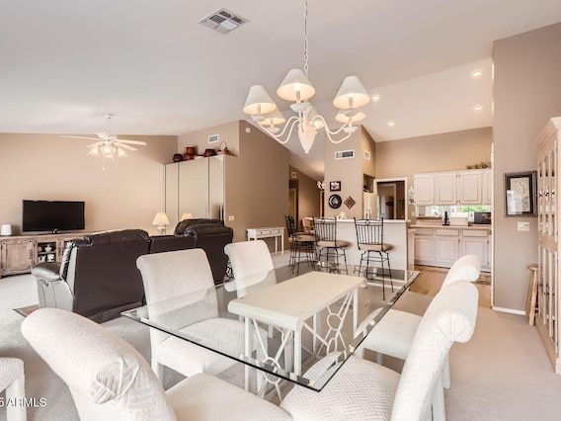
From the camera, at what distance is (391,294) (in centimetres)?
215

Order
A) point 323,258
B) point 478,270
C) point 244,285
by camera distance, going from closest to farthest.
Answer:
point 478,270 → point 244,285 → point 323,258

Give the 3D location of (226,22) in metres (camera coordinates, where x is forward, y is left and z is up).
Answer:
(2.95, 0.53, 1.86)

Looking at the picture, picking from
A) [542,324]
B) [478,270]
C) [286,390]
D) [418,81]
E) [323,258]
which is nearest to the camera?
[478,270]

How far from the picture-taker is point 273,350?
164 centimetres

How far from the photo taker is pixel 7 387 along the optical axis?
1632 millimetres

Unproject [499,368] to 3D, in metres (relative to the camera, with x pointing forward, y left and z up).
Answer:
(2.29, -1.75, -1.26)

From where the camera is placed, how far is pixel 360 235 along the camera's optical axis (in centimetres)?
546

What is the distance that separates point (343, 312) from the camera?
6.13ft

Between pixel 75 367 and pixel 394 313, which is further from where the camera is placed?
pixel 394 313

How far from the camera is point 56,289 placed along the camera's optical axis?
10.4 feet

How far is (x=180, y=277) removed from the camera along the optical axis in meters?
2.10

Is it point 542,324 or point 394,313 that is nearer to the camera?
point 394,313

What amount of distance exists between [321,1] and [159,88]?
2.72 m

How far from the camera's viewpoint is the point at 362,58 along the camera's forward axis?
396 centimetres

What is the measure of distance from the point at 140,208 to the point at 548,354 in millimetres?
7711

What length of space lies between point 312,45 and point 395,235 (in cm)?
342

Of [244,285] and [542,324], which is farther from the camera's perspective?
[542,324]

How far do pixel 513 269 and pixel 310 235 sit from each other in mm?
3340

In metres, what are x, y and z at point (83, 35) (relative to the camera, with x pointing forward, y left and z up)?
(2.90, 1.88, 1.68)

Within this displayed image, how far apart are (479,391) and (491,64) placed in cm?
438

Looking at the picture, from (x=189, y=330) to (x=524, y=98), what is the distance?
441 centimetres

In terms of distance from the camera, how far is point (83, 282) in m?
3.02
